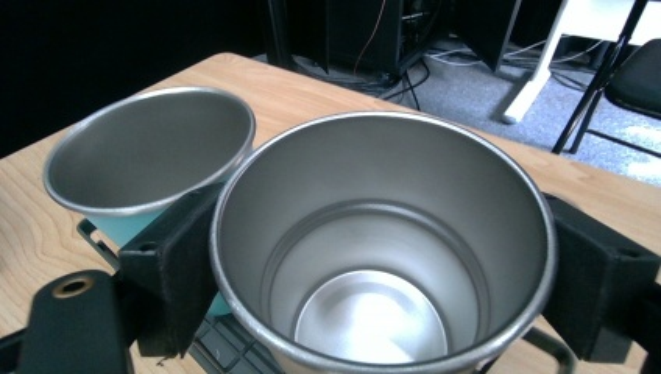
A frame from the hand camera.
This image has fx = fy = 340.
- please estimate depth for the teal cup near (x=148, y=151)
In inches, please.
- about 7.1 in
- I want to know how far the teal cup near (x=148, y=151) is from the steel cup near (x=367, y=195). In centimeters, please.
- about 12.9 cm
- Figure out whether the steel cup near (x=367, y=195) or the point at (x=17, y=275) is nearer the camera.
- the steel cup near (x=367, y=195)
